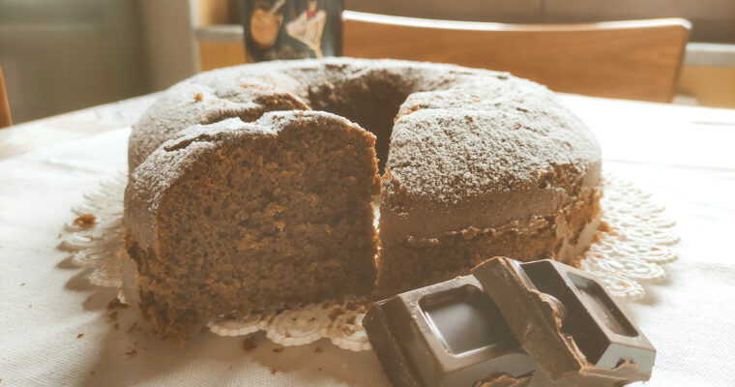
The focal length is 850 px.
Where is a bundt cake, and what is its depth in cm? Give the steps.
Location: (318, 182)
Endpoints: (125, 213), (597, 151)
Size in the image = √((597 − 125)² + (213 − 151)²) = 476 px
True size ≈ 24.7 cm
Depth = focal length × true size ÷ size in the image = 850 × 24.7 ÷ 476 = 44.1 cm
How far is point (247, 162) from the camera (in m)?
0.428
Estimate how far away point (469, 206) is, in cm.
42.1
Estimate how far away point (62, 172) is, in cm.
58.1
